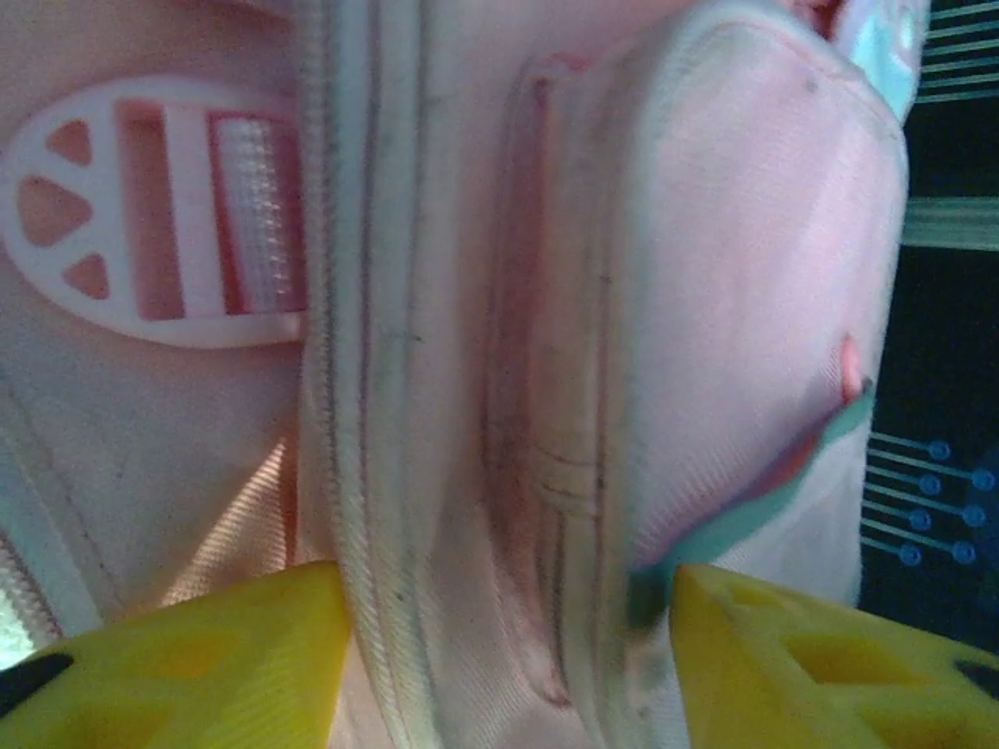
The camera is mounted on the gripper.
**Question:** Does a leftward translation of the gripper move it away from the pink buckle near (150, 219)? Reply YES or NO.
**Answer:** NO

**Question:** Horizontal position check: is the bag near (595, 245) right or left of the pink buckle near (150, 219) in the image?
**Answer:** right

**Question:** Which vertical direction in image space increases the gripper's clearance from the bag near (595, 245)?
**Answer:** down

